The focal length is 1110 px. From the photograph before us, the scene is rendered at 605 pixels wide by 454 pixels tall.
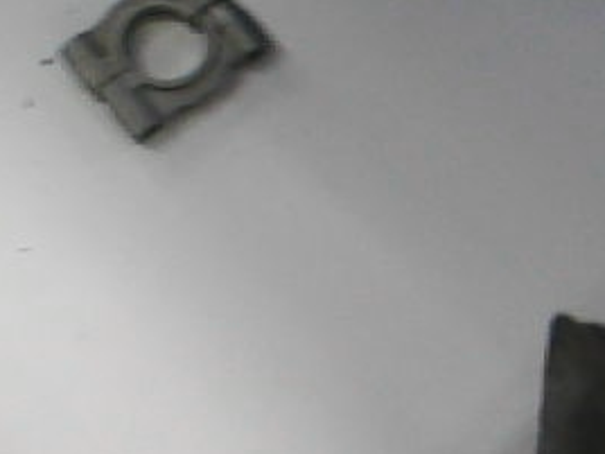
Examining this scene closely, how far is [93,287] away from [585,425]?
235mm

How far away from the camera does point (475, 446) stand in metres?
0.324

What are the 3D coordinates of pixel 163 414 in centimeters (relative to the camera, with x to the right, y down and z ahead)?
(-4.0, 5.3, 32.1)

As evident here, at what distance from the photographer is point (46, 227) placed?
13.01 inches

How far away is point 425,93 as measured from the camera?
34.4 cm

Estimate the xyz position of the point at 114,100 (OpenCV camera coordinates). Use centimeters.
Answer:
(-5.6, -3.7, 32.7)

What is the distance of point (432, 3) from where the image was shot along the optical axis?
35.0cm

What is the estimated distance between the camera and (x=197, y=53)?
340 mm

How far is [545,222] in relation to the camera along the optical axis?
1.108ft

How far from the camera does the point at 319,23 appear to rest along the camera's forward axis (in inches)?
13.68

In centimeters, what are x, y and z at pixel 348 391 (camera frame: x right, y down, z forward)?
(1.2, 4.6, 32.5)

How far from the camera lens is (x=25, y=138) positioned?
336 mm

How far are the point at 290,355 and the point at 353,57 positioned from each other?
93 millimetres

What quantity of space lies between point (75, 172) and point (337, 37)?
0.092 metres

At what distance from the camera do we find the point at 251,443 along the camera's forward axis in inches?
12.63

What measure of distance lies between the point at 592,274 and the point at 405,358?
0.059m

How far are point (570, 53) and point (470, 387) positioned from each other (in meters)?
0.106

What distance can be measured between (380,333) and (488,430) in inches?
1.52
